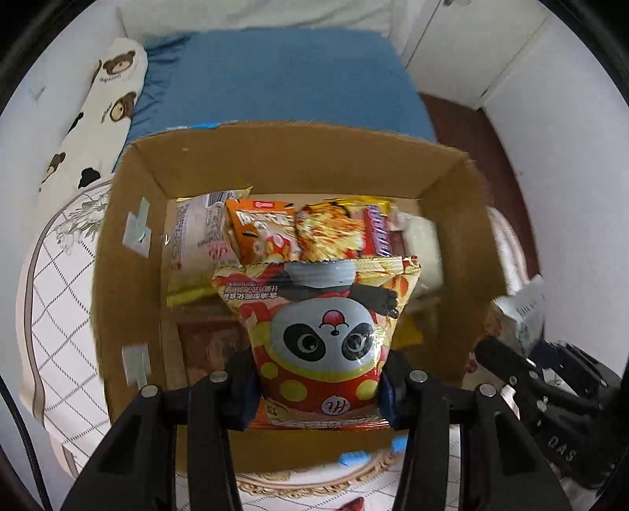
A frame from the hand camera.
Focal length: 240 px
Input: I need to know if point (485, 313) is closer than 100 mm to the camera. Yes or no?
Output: no
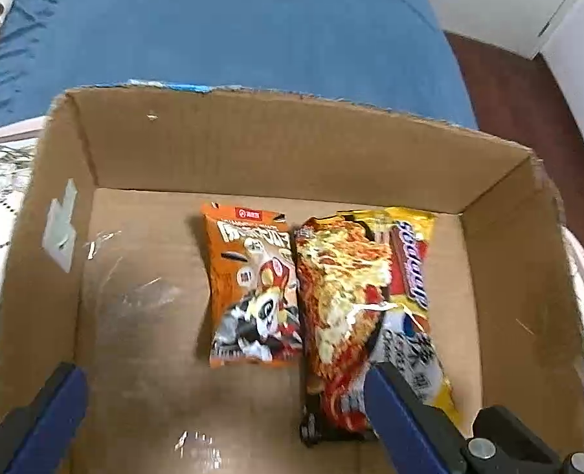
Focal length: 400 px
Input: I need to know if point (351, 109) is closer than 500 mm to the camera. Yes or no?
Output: yes
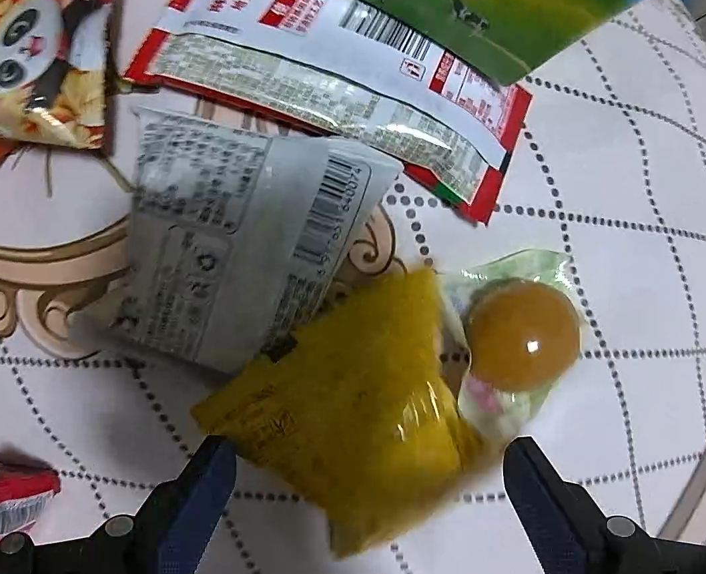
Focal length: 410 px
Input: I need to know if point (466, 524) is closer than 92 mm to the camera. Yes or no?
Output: no
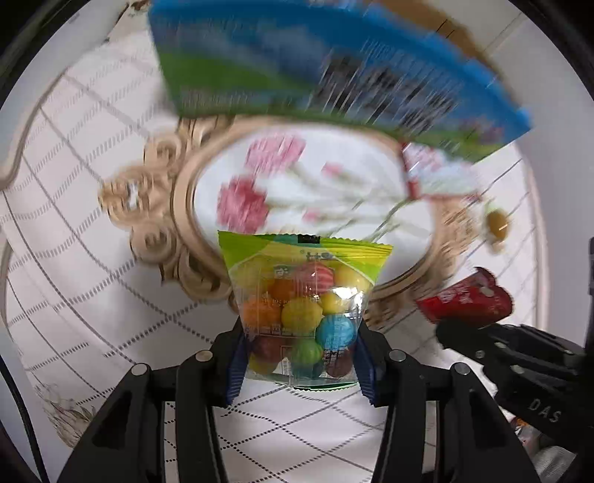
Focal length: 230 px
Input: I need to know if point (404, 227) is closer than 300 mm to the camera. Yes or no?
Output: yes
